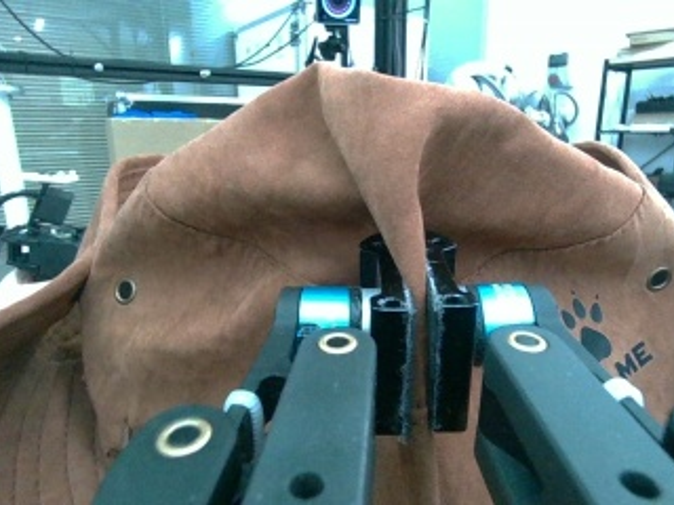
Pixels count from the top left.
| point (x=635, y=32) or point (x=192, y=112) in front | point (x=192, y=112) |
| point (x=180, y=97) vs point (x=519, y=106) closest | point (x=180, y=97) |
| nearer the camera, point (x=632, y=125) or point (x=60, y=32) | point (x=60, y=32) |
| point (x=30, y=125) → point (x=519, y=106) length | 2.90 m |
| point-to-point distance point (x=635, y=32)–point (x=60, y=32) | 3.17 m |
